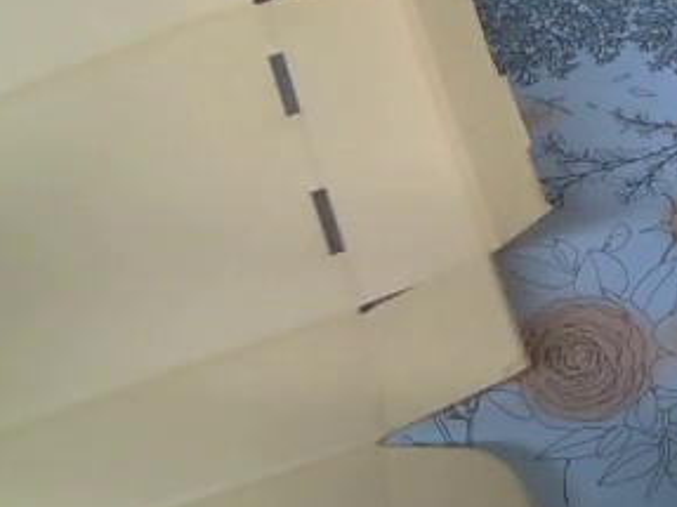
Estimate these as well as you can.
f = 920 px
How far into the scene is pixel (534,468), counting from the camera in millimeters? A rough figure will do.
237

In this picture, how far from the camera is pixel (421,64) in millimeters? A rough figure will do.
269

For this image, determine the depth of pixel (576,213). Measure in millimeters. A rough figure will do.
275

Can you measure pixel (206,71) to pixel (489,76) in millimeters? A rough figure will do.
92

